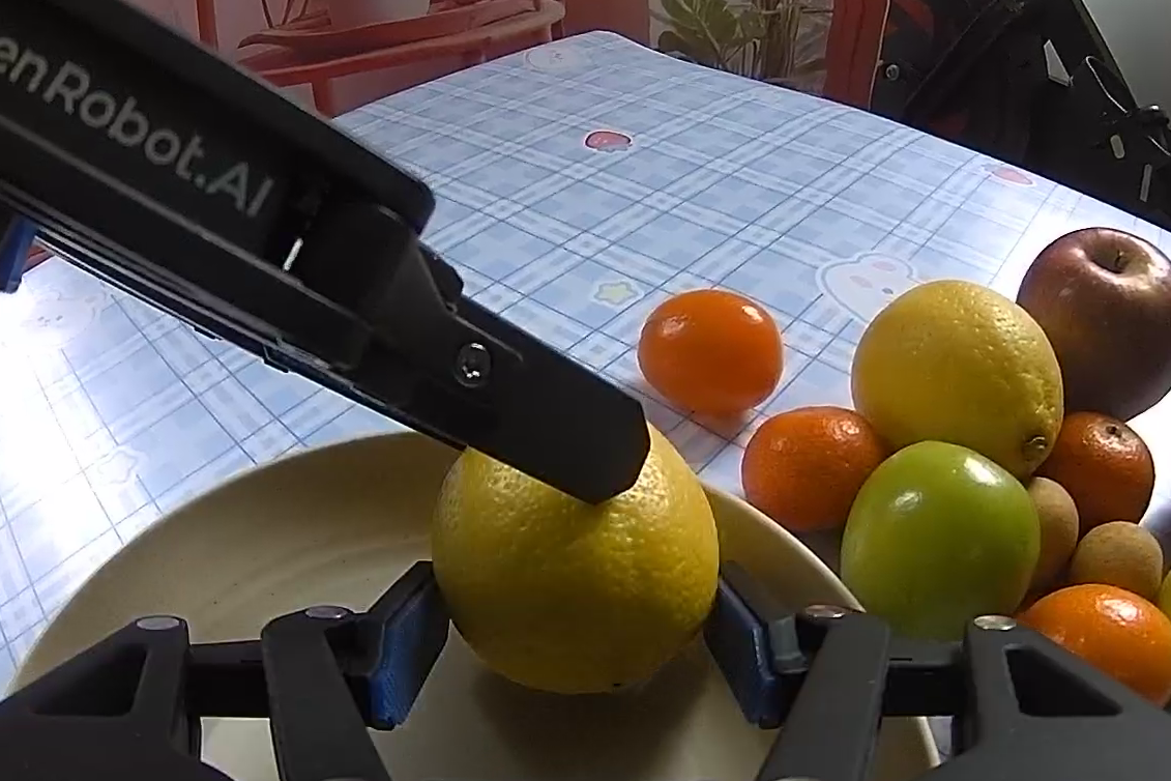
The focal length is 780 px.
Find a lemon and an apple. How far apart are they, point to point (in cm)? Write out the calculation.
Lemon: pixel (562, 591), depth ≈ 11.3 cm
Apple: pixel (1114, 307), depth ≈ 17.9 cm
Offset across the image ≈ 16.5 cm
Depth offset = 17.9 − 11.3 = 6.6 cm
Straight-line distance = √(offset across the image² + depth offset²) = √(16.5² + 6.6²) = 17.8 cm
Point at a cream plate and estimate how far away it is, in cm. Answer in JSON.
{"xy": [320, 526], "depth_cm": 18.7}
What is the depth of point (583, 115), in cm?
43.0
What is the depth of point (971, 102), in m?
0.978
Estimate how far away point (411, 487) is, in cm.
19.2
